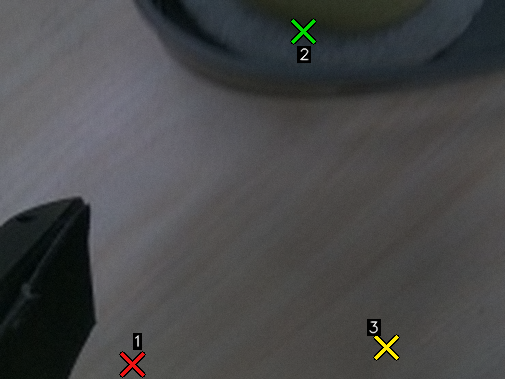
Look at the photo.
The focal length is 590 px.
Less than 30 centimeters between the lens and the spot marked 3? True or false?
True.
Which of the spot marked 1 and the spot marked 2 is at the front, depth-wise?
spot marked 2
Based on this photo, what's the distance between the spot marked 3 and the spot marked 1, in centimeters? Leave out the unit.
7
